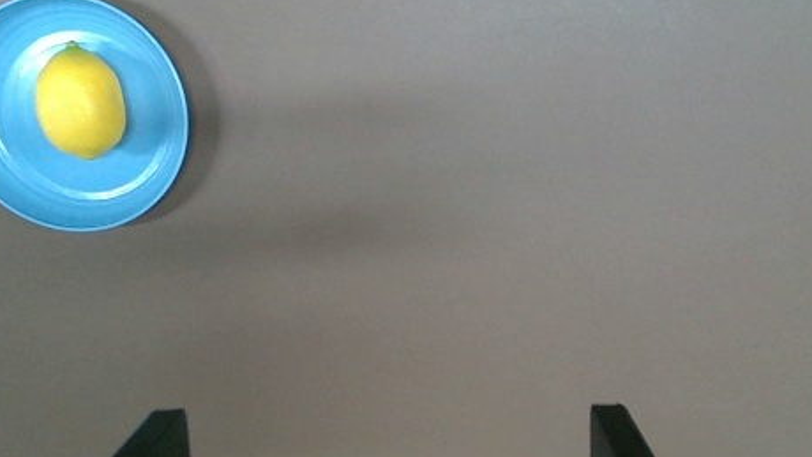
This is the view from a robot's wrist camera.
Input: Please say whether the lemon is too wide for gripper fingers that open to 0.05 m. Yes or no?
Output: Yes.
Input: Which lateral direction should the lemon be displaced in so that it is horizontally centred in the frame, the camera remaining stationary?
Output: Right.
